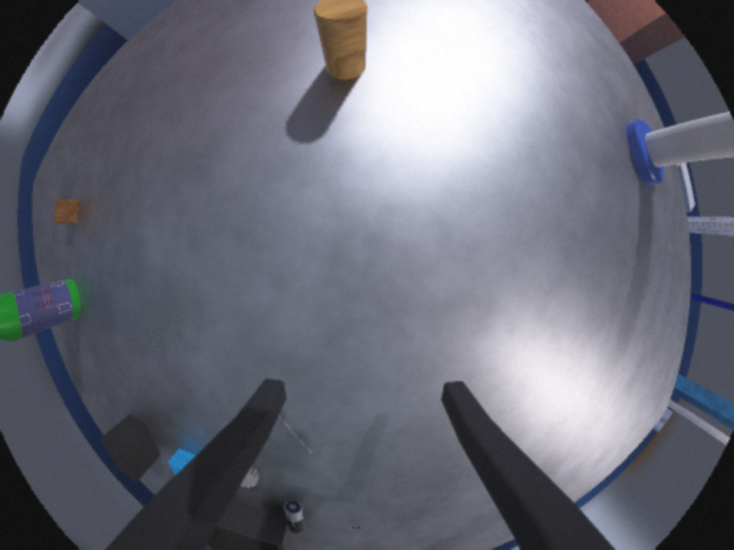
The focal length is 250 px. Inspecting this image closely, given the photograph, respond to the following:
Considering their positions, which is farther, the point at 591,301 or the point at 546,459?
the point at 546,459

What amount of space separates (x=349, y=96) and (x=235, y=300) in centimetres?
17.4

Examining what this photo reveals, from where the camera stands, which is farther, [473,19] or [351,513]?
[351,513]

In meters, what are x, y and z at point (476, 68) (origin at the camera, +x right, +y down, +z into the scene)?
(0.094, -0.178, 0.145)

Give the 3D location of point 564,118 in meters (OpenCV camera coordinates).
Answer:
(0.190, -0.151, 0.150)

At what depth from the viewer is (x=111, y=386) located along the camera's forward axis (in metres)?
0.182

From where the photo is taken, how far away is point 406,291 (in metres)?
0.169

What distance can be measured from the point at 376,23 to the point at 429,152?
143 mm

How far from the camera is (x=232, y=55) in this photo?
13.9 centimetres

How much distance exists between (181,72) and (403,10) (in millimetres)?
227

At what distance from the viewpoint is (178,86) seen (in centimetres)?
14.1

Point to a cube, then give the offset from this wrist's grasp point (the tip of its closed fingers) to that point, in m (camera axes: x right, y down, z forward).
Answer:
(179, 460), offset (-0.221, 0.166, 0.071)

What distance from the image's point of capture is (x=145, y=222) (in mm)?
158

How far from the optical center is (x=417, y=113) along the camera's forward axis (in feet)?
0.500

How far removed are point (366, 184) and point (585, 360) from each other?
11.11 inches

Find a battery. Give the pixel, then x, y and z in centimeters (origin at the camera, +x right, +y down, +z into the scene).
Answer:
[294, 516], at (-8.4, 28.2, 18.1)

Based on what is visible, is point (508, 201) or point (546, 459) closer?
point (508, 201)

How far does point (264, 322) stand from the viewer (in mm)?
171

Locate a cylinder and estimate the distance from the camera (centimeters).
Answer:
[343,36], 9.9 centimeters

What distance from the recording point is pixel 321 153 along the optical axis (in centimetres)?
15.6

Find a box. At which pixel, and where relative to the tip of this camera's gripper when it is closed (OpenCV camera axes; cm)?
(144, 438), offset (-28.8, 15.9, 7.2)
